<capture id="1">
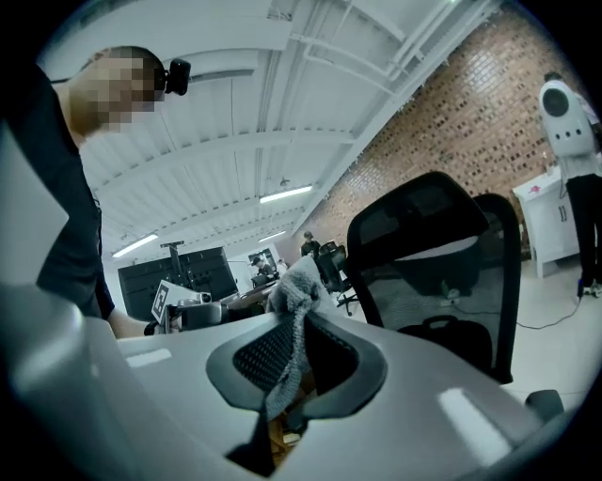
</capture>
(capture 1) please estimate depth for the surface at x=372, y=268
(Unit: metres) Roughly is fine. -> Roughly 0.4 m.
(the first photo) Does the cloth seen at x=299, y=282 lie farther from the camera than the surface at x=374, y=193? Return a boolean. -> False
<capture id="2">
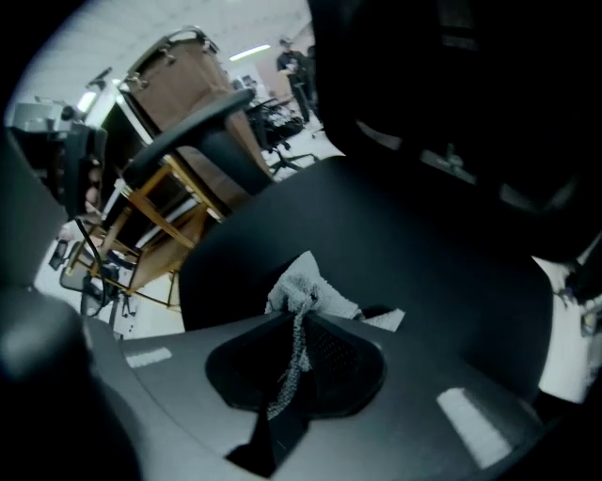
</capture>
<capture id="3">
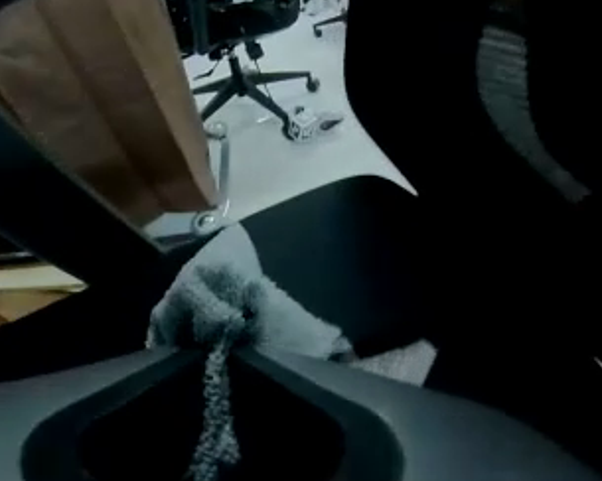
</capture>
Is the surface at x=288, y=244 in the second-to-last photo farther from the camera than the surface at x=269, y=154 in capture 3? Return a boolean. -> False
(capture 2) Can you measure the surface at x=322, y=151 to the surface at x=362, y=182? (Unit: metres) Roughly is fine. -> Roughly 1.7 m.
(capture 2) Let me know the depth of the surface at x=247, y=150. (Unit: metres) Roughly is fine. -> Roughly 0.5 m.
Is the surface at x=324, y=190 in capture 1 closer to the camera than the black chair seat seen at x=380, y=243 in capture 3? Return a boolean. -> False
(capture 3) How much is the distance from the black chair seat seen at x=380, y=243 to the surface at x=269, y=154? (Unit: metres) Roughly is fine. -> Roughly 1.0 m.
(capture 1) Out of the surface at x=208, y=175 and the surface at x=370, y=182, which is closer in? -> The surface at x=208, y=175.
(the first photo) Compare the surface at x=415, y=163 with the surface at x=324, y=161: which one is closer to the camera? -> The surface at x=415, y=163.
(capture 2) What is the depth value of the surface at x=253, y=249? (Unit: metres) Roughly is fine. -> Roughly 0.2 m.
